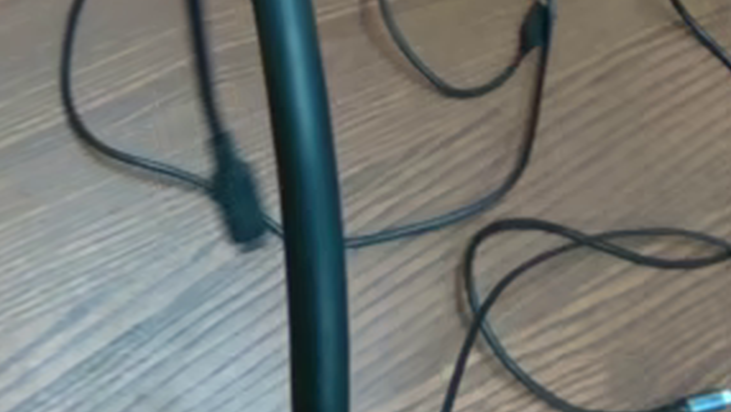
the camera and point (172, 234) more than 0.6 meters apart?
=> no
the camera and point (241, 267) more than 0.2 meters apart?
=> yes
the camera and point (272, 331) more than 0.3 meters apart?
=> yes
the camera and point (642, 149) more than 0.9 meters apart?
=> no
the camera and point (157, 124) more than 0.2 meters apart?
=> yes
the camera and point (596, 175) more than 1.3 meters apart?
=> no
